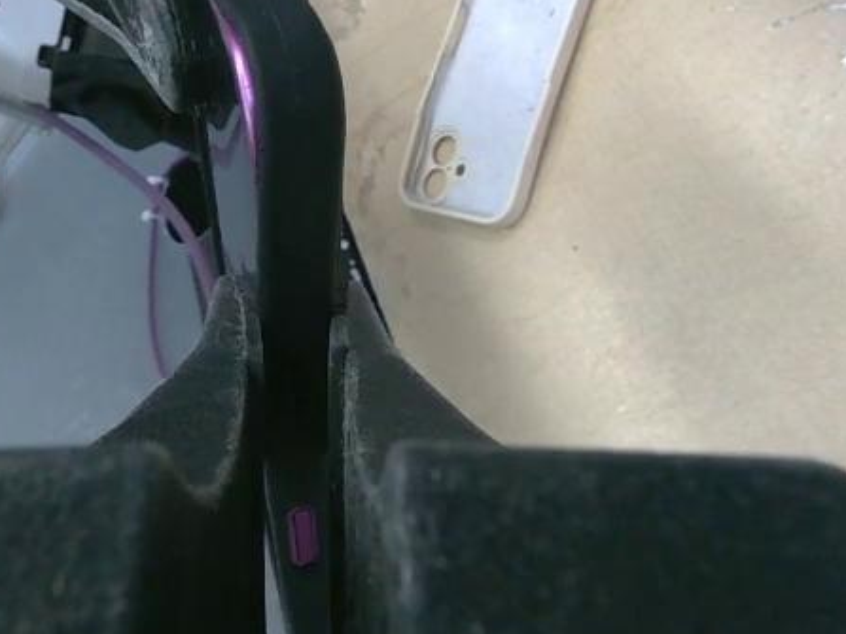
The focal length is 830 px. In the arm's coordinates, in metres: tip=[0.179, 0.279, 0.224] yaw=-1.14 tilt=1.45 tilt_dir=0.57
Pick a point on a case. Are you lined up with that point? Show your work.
Case: pixel (500, 74)
Where the gripper would land if lowered straight down: (778, 450)
Offset right in the picture ≈ -0.079 m
Offset up in the picture ≈ 0.196 m
Picture right, in the arm's axes = (cos(yaw), sin(yaw)) = (cos(-1.14), sin(-1.14)) = (0.418, -0.909)
Picture up, in the arm's axes = (-sin(yaw), cos(yaw)) = (0.909, 0.418)
Move = offset right * picture right + offset up * picture up = -0.079 * (0.418, -0.909) + 0.196 * (0.909, 0.418) = (0.145, 0.154) m
Target = tip + move = (0.179, 0.279) + (0.145, 0.154) = (0.324, 0.433) m
Distance to move = sqrt(0.145^2 + 0.154^2) = 0.212 m
Lined up (within 0.02 m)? 0.212 >= 0.02, so no
